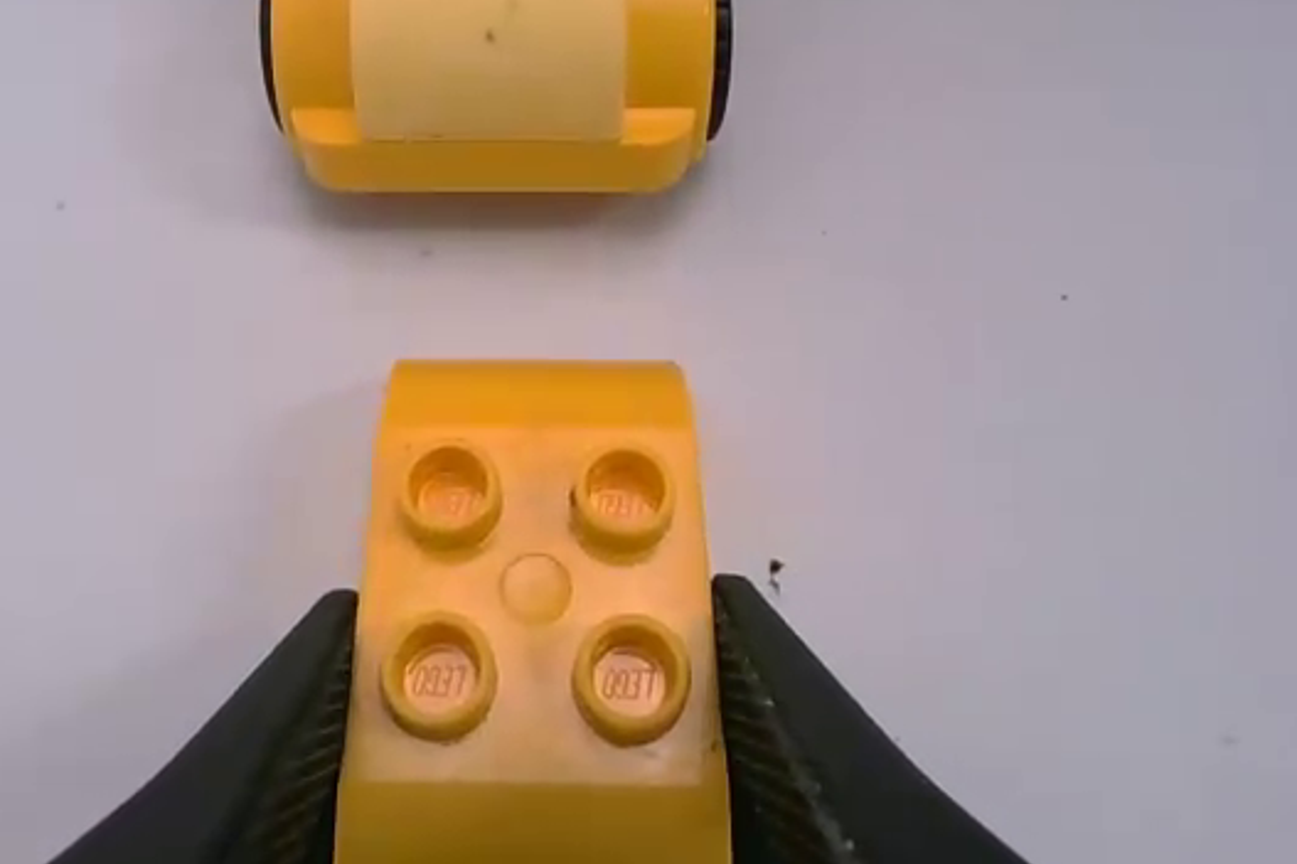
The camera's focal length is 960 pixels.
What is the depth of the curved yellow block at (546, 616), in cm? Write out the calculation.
Actual span: about 3.1 cm
Edges: (358, 616), (712, 616)
Apparent span = 712 - 358 = 354 px
Distance = focal length * actual span / apparent span = 960 * 3.1 / 354 = 8.4 cm
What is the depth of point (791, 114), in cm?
14.7
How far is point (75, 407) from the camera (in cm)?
12.1
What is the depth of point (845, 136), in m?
0.14
